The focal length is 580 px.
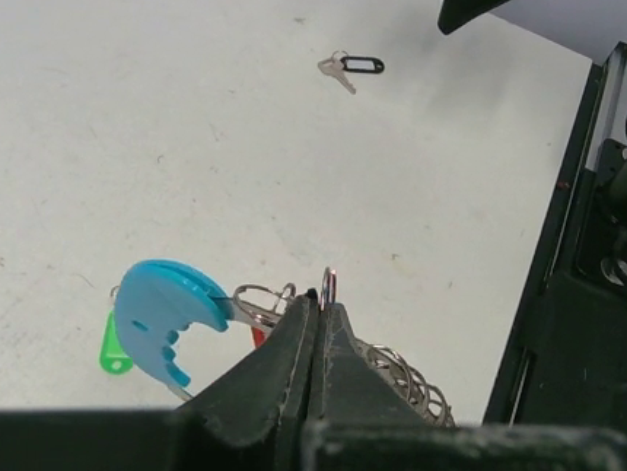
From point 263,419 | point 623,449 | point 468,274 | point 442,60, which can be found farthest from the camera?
point 442,60

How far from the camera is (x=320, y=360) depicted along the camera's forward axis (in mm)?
101

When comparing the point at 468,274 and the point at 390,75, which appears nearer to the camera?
the point at 468,274

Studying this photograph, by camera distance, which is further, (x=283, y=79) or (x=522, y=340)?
(x=283, y=79)

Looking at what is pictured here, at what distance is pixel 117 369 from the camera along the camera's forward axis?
14.55 inches

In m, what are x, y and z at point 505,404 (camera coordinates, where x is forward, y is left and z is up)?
(0.401, -0.137, -0.121)

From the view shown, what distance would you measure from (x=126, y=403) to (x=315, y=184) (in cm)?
23.2

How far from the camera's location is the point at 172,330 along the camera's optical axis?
179 millimetres

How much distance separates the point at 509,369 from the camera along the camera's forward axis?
420 mm

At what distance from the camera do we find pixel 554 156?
22.51 inches

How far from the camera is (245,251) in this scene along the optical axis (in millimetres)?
441

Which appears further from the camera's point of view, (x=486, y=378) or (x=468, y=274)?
(x=468, y=274)

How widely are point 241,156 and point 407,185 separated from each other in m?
0.15

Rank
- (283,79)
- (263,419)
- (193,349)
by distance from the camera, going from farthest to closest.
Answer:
(283,79) > (193,349) > (263,419)

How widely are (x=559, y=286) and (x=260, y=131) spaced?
0.29 m

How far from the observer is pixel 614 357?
436 millimetres

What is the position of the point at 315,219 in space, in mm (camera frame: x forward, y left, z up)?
(471, -2, 13)

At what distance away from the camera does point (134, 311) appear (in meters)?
0.18

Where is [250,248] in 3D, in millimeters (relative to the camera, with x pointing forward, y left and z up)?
(443, 48, -10)

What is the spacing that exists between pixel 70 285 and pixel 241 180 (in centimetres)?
15.7

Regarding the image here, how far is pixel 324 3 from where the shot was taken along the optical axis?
0.66m

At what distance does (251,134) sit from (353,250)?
14.5 centimetres

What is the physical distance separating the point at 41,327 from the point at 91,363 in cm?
4.3
